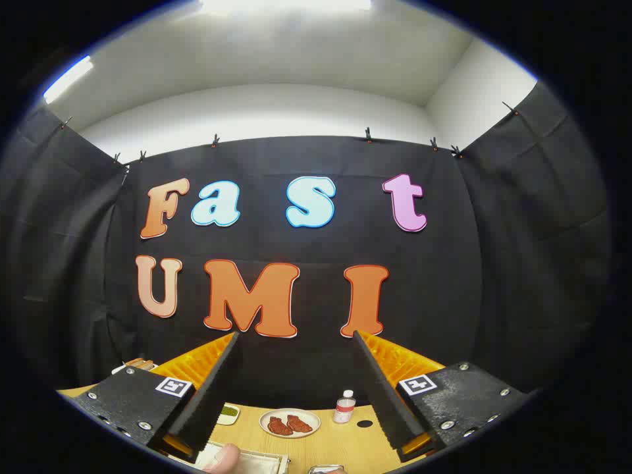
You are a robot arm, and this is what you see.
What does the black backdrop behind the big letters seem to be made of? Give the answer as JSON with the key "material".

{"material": "fabric"}

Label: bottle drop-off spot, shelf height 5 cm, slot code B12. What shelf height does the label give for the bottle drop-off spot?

5 cm

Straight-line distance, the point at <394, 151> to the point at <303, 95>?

119.9 centimetres

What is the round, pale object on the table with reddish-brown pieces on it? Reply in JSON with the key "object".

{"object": "plate"}

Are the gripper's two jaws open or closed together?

Open, with a gap between

